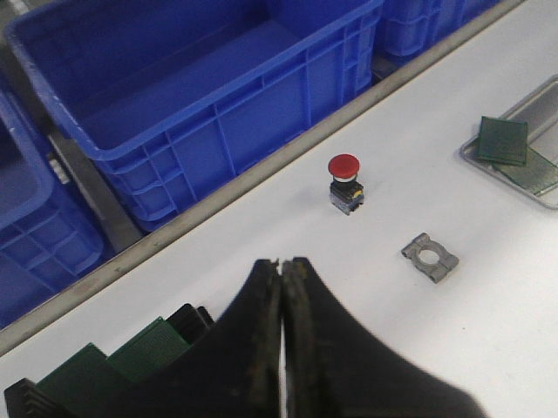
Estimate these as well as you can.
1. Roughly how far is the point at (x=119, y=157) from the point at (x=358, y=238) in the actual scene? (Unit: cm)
Roughly 29.5 cm.
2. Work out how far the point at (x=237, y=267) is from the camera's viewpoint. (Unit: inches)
Approximately 21.2 in.
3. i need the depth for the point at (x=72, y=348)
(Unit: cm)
Roughly 50.5 cm.
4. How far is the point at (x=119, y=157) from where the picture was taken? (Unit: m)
Estimated at 0.441 m.
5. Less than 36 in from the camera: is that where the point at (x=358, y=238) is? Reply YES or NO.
YES
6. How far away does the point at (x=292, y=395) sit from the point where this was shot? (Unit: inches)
Maybe 3.7 in.
